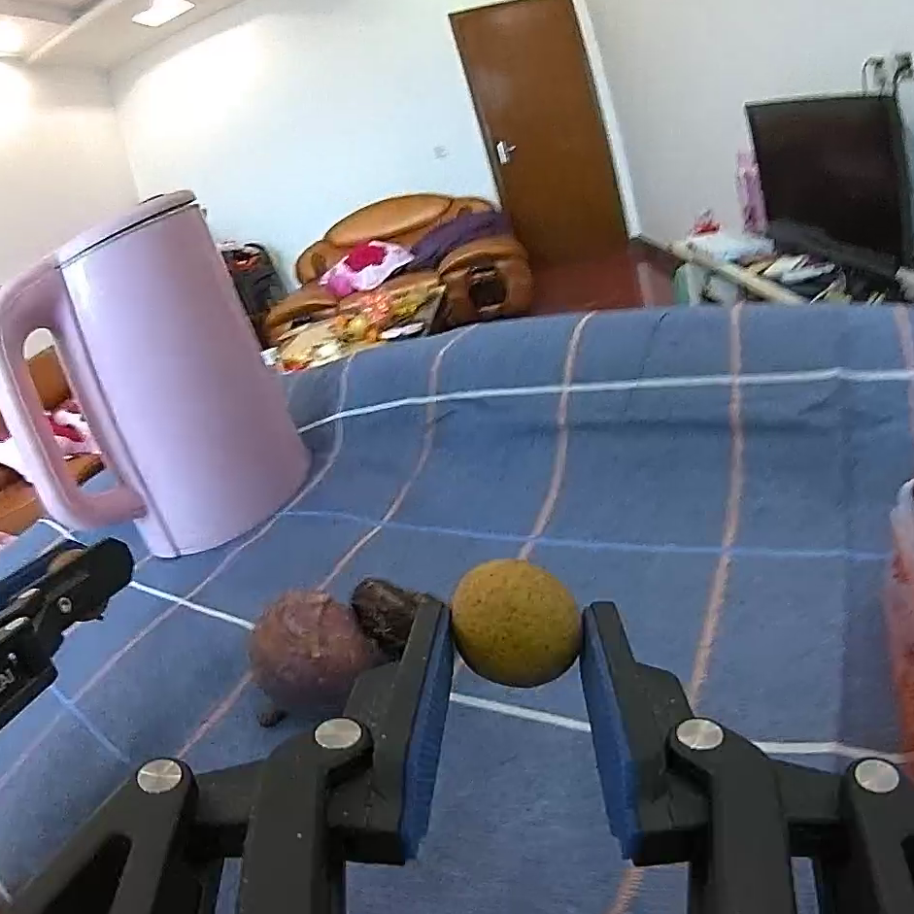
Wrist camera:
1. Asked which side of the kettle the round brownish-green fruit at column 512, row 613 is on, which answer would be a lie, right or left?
Left
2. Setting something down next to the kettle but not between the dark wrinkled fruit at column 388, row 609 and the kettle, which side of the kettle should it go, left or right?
Left
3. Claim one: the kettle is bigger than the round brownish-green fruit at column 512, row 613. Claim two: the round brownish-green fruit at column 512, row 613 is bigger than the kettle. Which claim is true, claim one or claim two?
Claim one
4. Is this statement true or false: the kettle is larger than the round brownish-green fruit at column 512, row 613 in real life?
True
